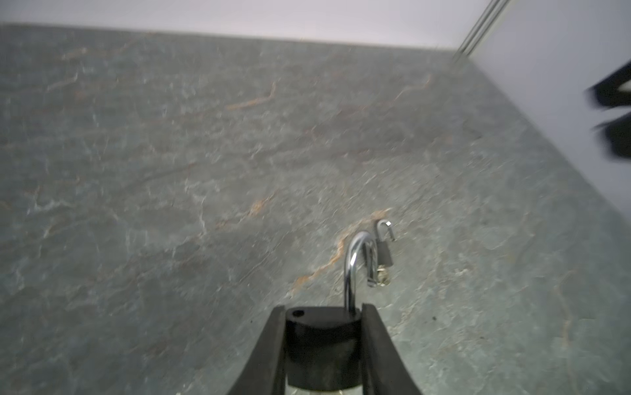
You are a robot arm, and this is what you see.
Question: Need to know how much deeper the point at x=413, y=80 is than the point at x=447, y=156. A rough figure will do.
Answer: 0.11m

Question: Which is farther away in this picture, the point at x=441, y=59 or the black padlock seen at x=322, y=341?
Answer: the point at x=441, y=59

Question: What's the range from the camera to the point at x=418, y=150? A rough figure will do.
Answer: 0.40m

Question: Please report the distance between the lens and the point at x=251, y=207. A rough figure will do.
Answer: 0.27m

Question: distance from camera to the point at x=480, y=132? A rough figure will do.
Answer: 0.48m

Question: From where this photo was taken, how far away is the point at x=403, y=37? A rough figure will do.
Answer: 0.61m

